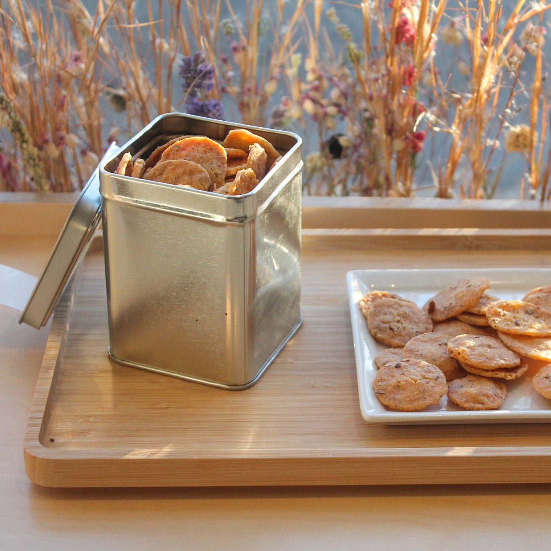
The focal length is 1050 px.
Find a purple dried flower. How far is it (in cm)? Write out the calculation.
Location: (196, 75)
Edges: (194, 54), (199, 94)
Span in the image = √((199 - 194)² + (94 - 54)²) = 40 px
True span ≈ 3.3 cm
Depth = focal length · true span / span in the image = 1050 · 3.3 / 40 = 86.6 cm
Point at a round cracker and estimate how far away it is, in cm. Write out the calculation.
Location: (409, 385)
Edges: (373, 386), (445, 383)
Span in the image = √((445 - 373)² + (386 - 383)²) = 72 px
True span ≈ 4.2 cm
Depth = focal length · true span / span in the image = 1050 · 4.2 / 72 = 61.2 cm
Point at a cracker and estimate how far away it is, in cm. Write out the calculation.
Location: (497, 372)
Edges: (463, 368), (525, 372)
Span in the image = √((525 - 463)² + (372 - 368)²) = 62 px
True span ≈ 3.7 cm
Depth = focal length · true span / span in the image = 1050 · 3.7 / 62 = 62.7 cm
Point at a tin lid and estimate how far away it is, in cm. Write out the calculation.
Location: (67, 251)
Edges: (31, 325), (115, 144)
Span in the image = √((115 - 31)² + (325 - 144)²) = 200 px
True span ≈ 12.8 cm
Depth = focal length · true span / span in the image = 1050 · 12.8 / 200 = 67.2 cm
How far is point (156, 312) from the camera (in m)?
0.640
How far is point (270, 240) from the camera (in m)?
0.634
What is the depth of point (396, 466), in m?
0.586
